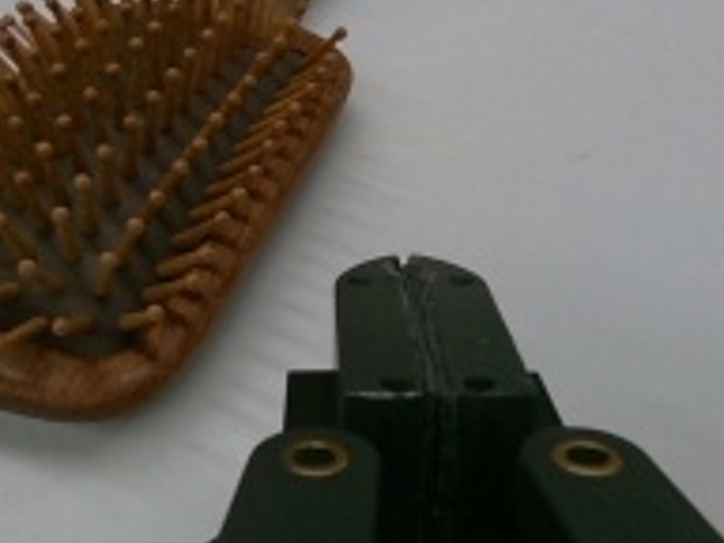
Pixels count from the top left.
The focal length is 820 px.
[INFO] straight-line distance the surface at (220, 152) to the surface at (28, 167): 0.041 meters.
[INFO] the surface at (220, 152) z distance from camera: 0.181 meters.
[INFO] farther of the surface at (28, 167) and the surface at (420, 190): The surface at (420, 190).
[INFO] sensor-to-surface at (646, 390) distance: 0.168 meters.
[INFO] estimated depth of the surface at (605, 73): 0.240 meters.
[INFO] closest to lens, the surface at (439, 465) or the surface at (541, 288): The surface at (439, 465).
